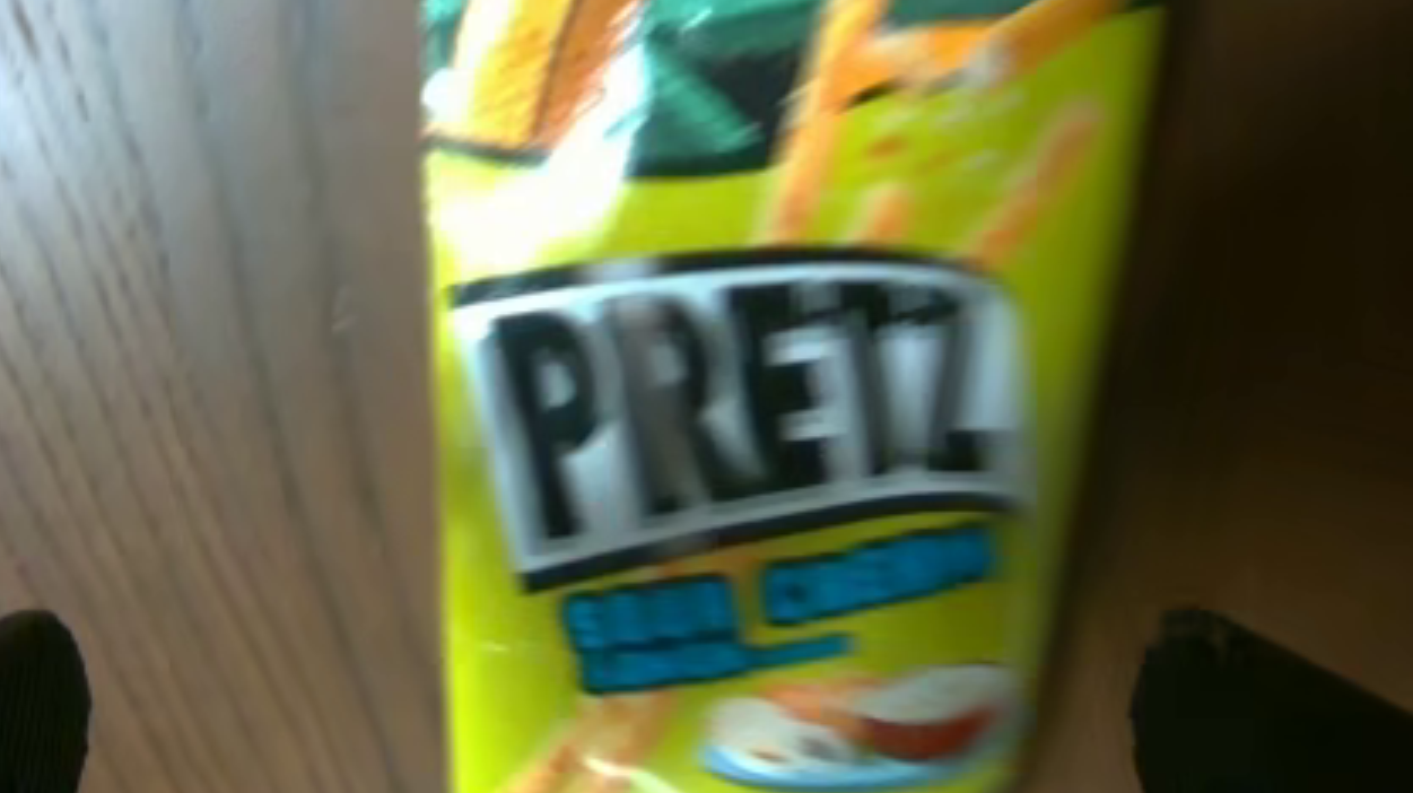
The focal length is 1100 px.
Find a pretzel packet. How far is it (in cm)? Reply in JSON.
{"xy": [794, 32], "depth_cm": 10.6}
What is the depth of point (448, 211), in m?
0.12
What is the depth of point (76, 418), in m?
0.17
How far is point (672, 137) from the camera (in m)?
0.11
